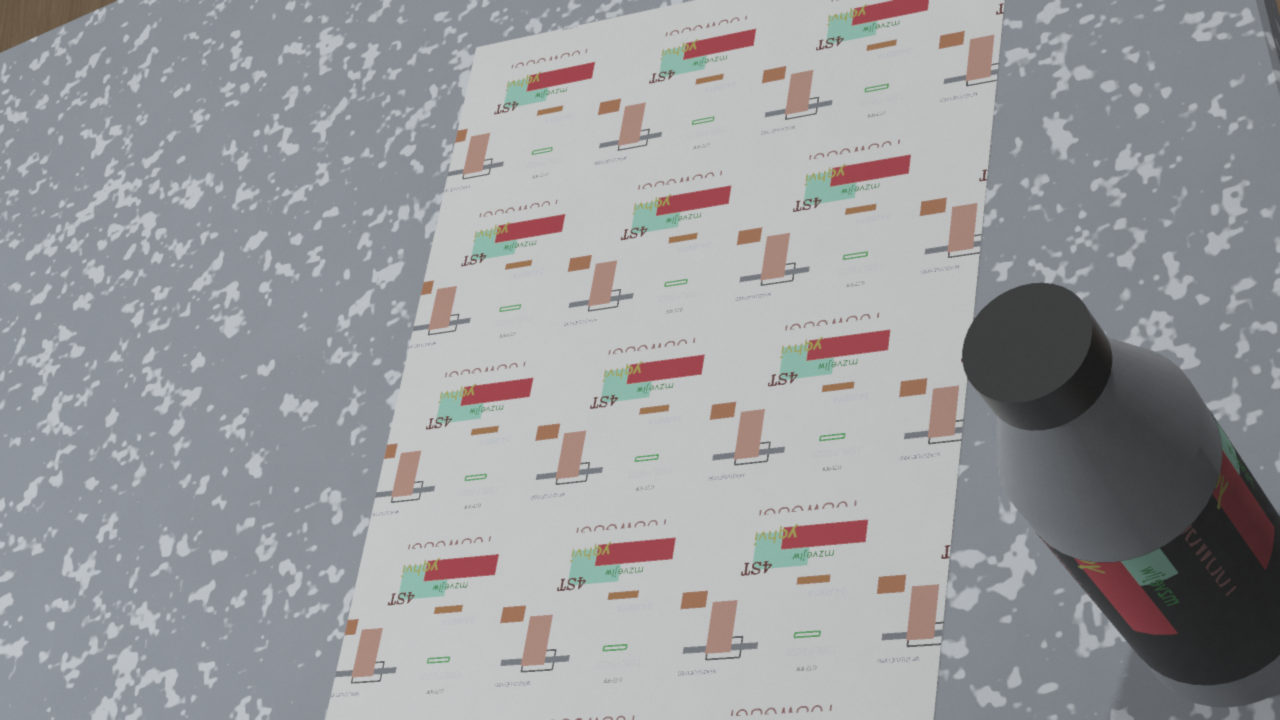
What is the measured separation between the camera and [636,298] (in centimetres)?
80.1

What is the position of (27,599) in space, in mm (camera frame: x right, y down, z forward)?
(-219, 86, 874)

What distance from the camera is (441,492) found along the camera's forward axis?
2.627 ft

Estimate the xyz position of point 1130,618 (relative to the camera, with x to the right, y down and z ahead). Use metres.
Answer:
(0.119, 0.063, 0.593)

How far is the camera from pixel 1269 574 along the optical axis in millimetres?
593

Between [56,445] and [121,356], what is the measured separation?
0.041 meters

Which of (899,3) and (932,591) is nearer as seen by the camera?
(932,591)

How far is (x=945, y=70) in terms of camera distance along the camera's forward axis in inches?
30.87

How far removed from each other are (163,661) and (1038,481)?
1.243 ft

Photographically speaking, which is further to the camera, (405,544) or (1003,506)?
(405,544)

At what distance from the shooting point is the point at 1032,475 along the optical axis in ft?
1.807

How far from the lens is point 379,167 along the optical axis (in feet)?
2.940

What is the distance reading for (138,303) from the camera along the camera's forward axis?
0.925 m

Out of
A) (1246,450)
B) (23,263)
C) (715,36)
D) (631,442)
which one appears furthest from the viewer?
(23,263)

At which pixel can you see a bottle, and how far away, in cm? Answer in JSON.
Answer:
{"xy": [1134, 492], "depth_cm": 54.6}

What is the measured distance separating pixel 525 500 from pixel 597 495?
2.7 cm

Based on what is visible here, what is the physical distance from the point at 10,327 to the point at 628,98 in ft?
0.905

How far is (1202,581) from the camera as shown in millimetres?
576
